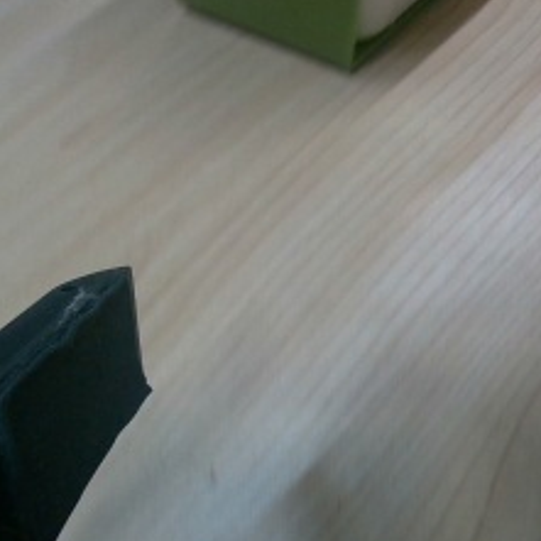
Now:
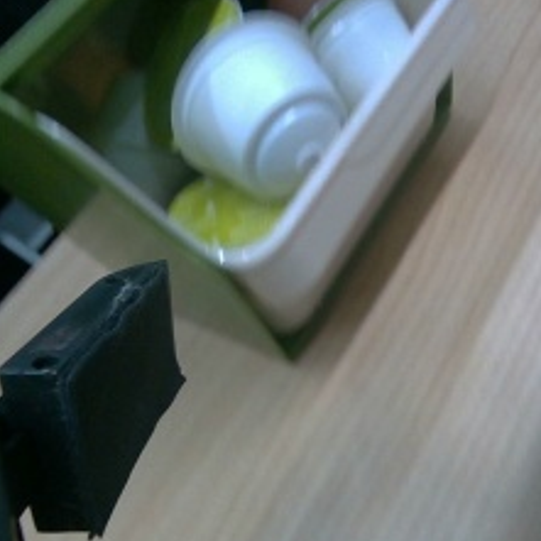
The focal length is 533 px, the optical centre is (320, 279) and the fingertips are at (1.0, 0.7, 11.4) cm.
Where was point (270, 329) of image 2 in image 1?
[358, 30]
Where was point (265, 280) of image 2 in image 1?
out of view
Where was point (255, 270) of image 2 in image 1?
out of view
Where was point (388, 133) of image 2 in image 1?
out of view
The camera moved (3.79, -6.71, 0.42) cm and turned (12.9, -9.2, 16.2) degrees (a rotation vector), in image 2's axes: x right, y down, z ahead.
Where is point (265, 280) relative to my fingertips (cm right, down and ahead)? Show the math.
Match in image 1: out of view, so can't triangulate
Estimated depth ≈ 14.8 cm
Right of the camera = (x − centre x) × depth ÷ focal length = (265 − 320) × 14.8 ÷ 533 = -1.5 cm
Down from the camera = (y − centre y) × depth ÷ focal length = (280 − 279) × 14.8 ÷ 533 = 0.0 cm
From the fingertips = (right, down, depth) − fingertips = (-1.5, 0.0, 14.8) − (1.0, 0.7, 11.4) = (-2.5, -0.7, 3.4) cm
If I closed now, would that point be between the fingertips? no
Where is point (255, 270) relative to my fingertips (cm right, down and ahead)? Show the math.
Match in image 1: out of view, so can't triangulate
Estimated depth ≈ 14.5 cm
Right of the camera = (x − centre x) × depth ÷ focal length = (255 − 320) × 14.5 ÷ 533 = -1.8 cm
Down from the camera = (y − centre y) × depth ÷ focal length = (270 − 279) × 14.5 ÷ 533 = -0.2 cm
From the fingertips = (right, down, depth) − fingertips = (-1.8, -0.2, 14.5) − (1.0, 0.7, 11.4) = (-2.8, -0.9, 3.1) cm
If I closed now, would that point be between the fingertips? no
